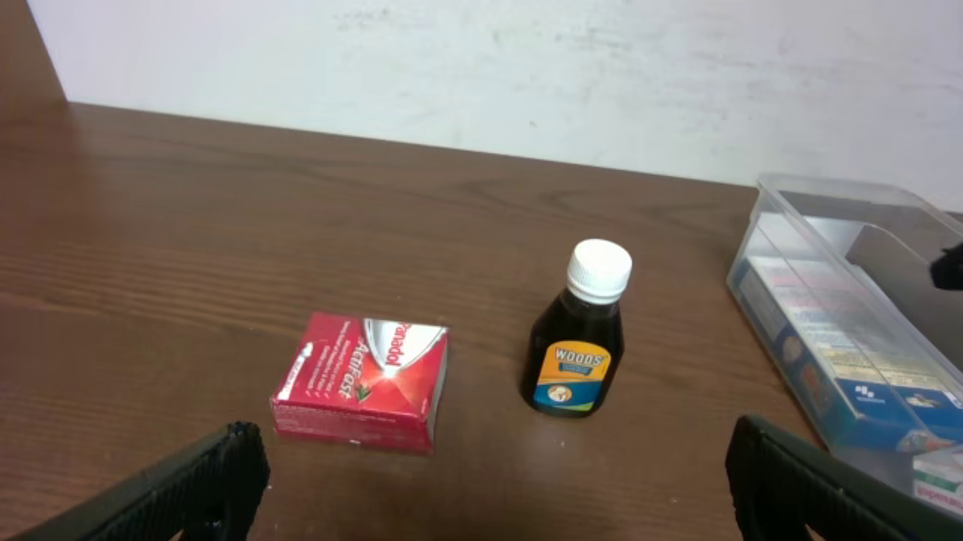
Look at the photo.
- Does the container at pixel (853,320) lie within 20 inches of the gripper's fingertips in a direct line? (yes/no)
= yes
- Hey, can you tell whether the gripper is left or right of the red box at pixel (358,391) in this picture?
= right
- For the container at pixel (853,320), the stationary target, which direction must the bottle be moved horizontally in the image?
= right
- Would moving the gripper ahead by 10 inches carry its fingertips past the bottle? (yes/no)
= yes
